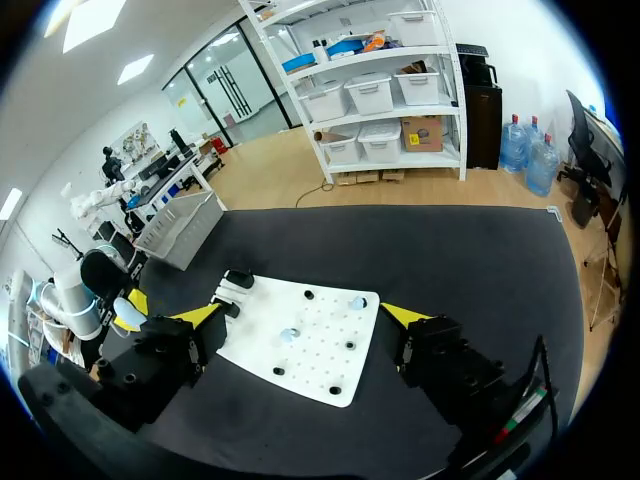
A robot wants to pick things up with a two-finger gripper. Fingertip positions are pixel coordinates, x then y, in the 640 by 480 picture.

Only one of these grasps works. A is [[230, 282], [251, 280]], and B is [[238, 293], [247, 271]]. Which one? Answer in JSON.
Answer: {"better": "B", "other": "finger_hits_object"}

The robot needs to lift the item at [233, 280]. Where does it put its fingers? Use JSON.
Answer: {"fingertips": [[235, 295], [250, 268]]}

